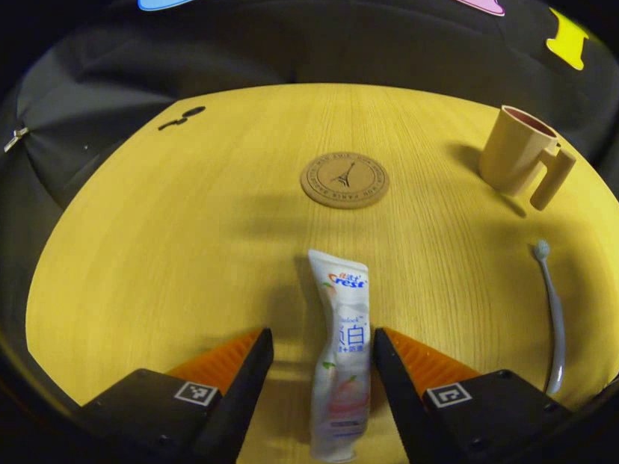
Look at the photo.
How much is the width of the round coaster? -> 0.092 m
